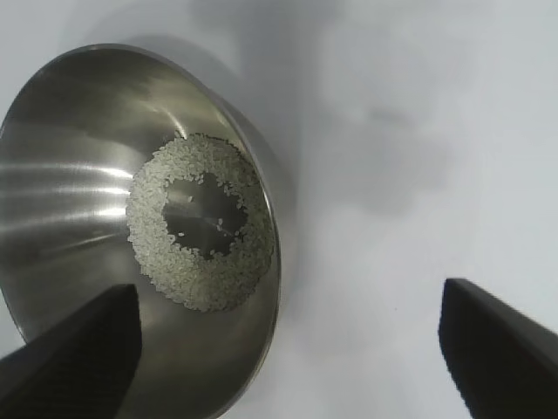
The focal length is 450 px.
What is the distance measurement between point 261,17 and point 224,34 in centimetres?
2.7

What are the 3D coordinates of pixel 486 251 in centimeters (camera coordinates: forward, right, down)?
(23.7, 10.8, 2.7)

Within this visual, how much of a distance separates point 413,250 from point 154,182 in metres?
0.176

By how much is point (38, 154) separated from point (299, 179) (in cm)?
15.4

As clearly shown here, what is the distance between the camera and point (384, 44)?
0.252m

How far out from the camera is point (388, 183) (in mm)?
255

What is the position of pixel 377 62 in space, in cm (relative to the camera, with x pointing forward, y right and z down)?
(25.4, 5.4, -7.8)

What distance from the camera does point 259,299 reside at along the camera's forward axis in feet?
0.918

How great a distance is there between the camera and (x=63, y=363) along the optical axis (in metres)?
0.083

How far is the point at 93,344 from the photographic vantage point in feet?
0.312

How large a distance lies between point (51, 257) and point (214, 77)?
0.152 meters

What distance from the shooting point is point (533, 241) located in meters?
0.229

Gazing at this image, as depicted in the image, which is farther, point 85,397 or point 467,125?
point 467,125

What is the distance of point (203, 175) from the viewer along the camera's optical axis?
0.296 metres

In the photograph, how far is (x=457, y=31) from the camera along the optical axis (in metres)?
0.238

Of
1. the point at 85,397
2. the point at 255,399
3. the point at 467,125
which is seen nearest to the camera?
the point at 85,397

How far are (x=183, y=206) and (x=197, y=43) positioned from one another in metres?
0.109

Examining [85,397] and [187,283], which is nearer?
[85,397]

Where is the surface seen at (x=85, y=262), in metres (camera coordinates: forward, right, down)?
(0.292, -0.127, 0.041)

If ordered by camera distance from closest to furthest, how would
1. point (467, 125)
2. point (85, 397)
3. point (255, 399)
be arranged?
point (85, 397) → point (467, 125) → point (255, 399)

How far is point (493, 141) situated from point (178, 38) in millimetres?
207

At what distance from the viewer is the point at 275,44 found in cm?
27.6

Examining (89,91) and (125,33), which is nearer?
(89,91)
